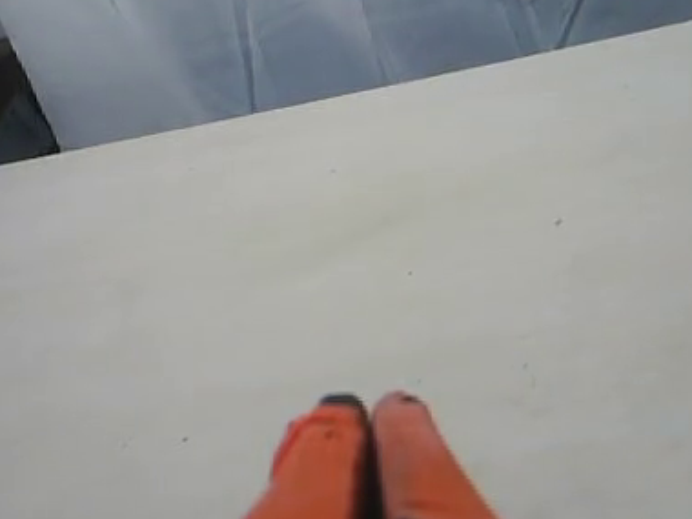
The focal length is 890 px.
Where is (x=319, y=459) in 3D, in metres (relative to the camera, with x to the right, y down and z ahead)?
(-0.003, 0.021, 0.096)

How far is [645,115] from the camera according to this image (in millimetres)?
547

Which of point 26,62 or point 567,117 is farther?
point 26,62

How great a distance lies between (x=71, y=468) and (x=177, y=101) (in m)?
0.472

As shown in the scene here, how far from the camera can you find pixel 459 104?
618 mm

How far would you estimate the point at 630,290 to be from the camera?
1.359ft

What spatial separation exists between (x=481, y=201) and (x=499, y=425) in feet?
0.580

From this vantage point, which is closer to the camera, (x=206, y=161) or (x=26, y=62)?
(x=206, y=161)

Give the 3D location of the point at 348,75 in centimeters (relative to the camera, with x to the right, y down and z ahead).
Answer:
(0.2, -16.4, 79.0)

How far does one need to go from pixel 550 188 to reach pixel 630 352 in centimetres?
14.5

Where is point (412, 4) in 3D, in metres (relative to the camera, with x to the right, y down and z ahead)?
(0.056, -0.217, 0.752)

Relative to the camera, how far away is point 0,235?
0.609 meters

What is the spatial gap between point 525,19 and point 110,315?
1.482 ft

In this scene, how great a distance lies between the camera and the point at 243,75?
0.794 metres

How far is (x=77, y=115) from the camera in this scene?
0.821 m

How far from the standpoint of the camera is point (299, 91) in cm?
80.0

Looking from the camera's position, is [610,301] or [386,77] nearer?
[610,301]

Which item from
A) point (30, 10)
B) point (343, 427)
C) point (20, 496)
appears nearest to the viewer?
point (343, 427)

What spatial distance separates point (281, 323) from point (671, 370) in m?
0.188

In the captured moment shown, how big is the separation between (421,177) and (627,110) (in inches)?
5.46

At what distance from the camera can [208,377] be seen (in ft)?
1.414

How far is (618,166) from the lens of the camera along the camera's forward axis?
0.505 metres

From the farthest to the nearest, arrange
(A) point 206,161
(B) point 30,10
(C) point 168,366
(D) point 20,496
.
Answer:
(B) point 30,10
(A) point 206,161
(C) point 168,366
(D) point 20,496
